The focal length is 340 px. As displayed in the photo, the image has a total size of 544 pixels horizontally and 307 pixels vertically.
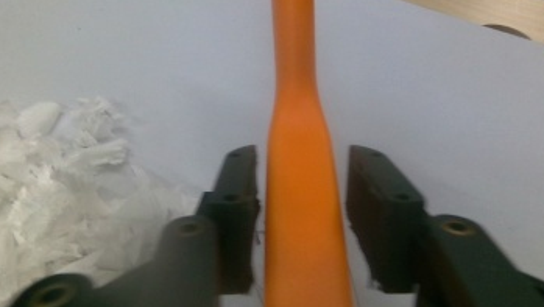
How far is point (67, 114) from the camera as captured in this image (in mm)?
207

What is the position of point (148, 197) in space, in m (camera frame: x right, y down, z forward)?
(-0.063, 0.022, 0.174)

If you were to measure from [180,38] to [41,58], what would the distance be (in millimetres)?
98

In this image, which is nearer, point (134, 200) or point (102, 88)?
point (134, 200)

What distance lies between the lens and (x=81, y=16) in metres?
0.265

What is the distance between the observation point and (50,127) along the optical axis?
20.2cm

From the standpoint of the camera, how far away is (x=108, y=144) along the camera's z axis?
19.4 cm

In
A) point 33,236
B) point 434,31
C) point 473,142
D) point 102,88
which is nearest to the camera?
point 33,236

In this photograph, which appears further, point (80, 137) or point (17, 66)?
point (17, 66)

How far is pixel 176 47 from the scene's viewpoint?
0.242 metres

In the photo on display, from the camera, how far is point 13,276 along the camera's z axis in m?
0.151

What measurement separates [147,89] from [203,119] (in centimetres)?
4.7

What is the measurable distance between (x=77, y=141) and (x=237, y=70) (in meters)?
0.107

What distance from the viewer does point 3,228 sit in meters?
0.164

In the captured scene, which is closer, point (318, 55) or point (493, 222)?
point (493, 222)

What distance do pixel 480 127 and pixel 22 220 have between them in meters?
0.253

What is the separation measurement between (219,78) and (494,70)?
0.605 feet

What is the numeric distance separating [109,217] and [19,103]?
0.365 feet

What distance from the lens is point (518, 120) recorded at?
0.201 m

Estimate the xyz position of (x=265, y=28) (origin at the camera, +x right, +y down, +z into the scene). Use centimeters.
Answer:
(-0.5, -9.3, 25.2)

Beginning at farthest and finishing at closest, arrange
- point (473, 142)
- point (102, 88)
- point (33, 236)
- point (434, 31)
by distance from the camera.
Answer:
point (434, 31), point (102, 88), point (473, 142), point (33, 236)

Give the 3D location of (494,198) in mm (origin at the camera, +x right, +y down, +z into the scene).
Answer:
(114, 23, 172)

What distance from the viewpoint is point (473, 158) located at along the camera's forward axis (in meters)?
0.186
